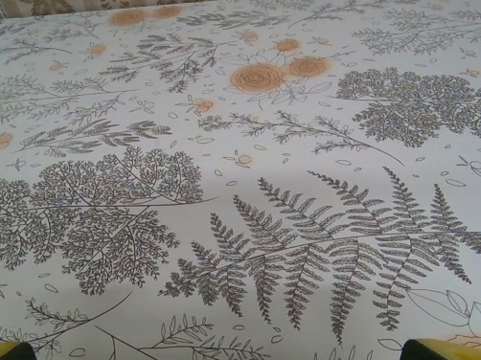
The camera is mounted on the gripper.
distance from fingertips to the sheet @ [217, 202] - 5.0 in.
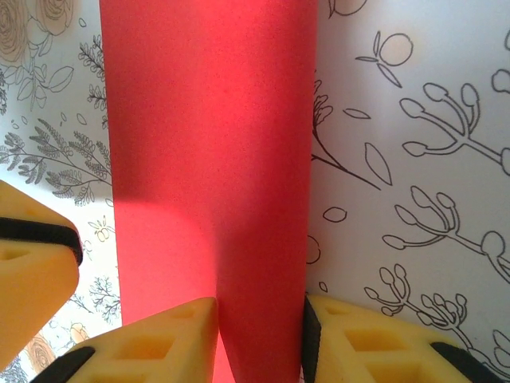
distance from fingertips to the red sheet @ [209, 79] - 2.7 in.
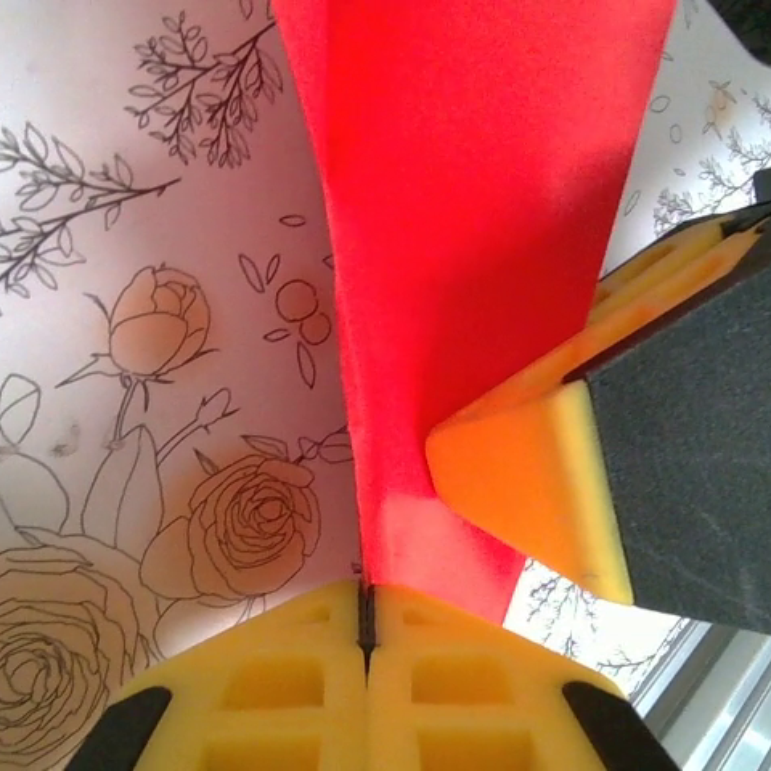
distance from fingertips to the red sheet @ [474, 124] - 3.2 in.
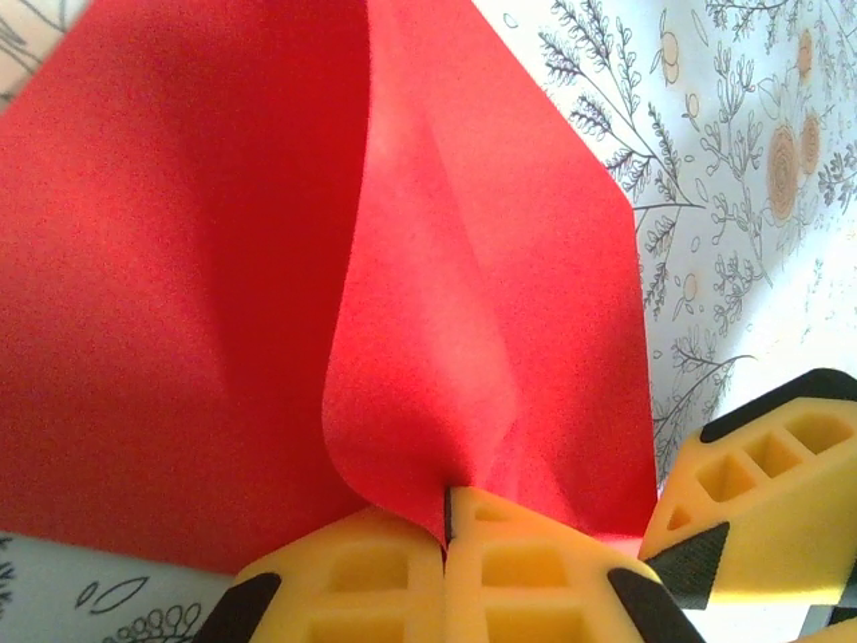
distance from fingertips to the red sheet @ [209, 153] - 2.7 in.
